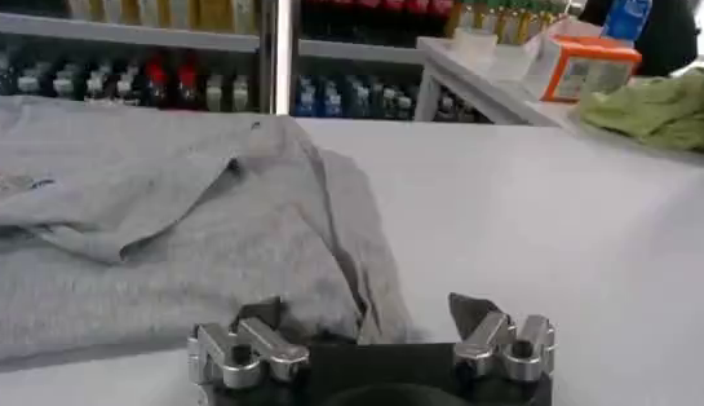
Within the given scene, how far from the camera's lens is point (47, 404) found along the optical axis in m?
0.160

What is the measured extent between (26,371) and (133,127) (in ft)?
0.827

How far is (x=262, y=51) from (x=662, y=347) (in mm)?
985

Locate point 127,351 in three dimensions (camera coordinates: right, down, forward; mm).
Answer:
(-99, 65, 184)

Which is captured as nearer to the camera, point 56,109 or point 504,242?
point 504,242

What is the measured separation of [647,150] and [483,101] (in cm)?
31.9

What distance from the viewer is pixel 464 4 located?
118.1 cm

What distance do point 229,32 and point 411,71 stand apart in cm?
59.1

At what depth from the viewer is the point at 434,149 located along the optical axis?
0.433 m

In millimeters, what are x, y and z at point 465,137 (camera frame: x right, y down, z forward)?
(128, -73, 477)

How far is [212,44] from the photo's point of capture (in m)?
1.051

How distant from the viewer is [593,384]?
20.7 cm

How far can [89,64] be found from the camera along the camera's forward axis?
118.4cm

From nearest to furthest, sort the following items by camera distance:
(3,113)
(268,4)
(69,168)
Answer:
(69,168) < (3,113) < (268,4)

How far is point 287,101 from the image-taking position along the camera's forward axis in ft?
3.550

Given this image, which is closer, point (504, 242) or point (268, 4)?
point (504, 242)

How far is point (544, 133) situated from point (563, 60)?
0.199 m

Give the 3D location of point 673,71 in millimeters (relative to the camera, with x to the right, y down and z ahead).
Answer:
(777, -316, 1009)

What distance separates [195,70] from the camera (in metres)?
1.141

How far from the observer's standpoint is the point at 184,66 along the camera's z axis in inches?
45.80

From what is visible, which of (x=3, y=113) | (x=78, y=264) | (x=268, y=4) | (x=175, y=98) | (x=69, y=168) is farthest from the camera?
(x=175, y=98)

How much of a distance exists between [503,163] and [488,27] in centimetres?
95.7

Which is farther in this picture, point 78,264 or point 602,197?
point 602,197
